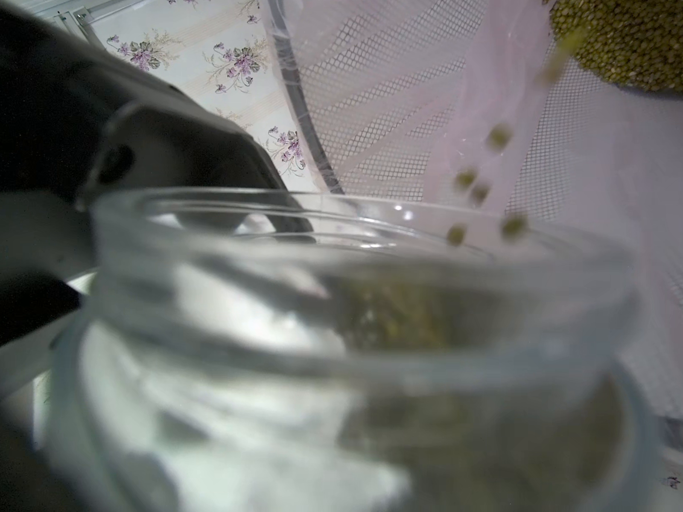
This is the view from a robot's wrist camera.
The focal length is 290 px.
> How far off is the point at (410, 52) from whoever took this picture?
186 millimetres.
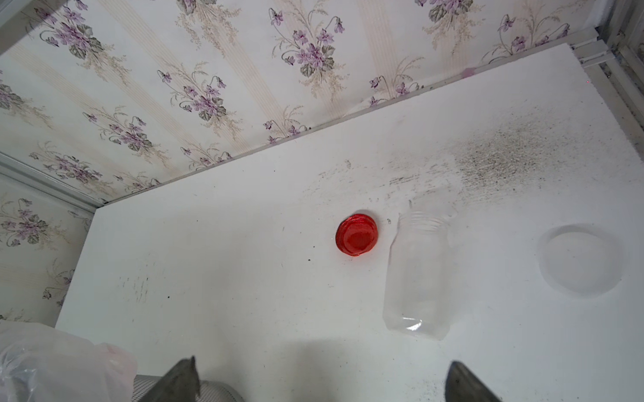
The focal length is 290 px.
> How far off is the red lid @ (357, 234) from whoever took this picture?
445 millimetres.
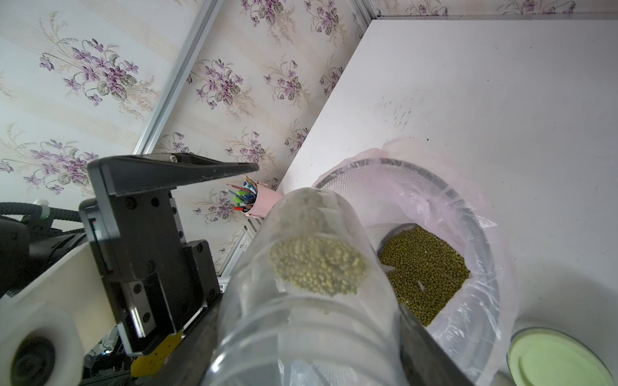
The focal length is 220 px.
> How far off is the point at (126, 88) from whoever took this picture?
477 millimetres.
